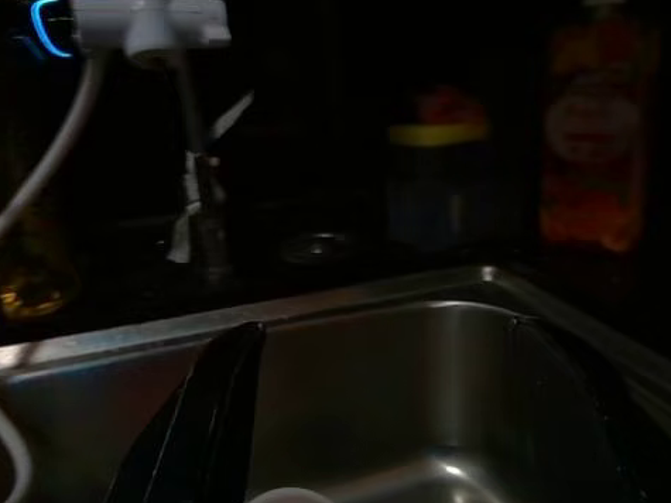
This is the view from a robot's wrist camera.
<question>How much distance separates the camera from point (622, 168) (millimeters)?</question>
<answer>I'd say 490 millimeters.</answer>
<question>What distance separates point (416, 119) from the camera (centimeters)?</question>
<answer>59.1 centimeters or so.</answer>
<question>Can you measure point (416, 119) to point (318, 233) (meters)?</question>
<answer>Approximately 0.156 meters.</answer>
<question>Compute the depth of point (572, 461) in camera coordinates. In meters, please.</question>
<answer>0.081 meters or so.</answer>
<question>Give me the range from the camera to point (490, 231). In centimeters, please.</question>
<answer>57.6 centimeters or so.</answer>
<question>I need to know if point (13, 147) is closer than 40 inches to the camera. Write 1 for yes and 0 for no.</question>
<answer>1</answer>
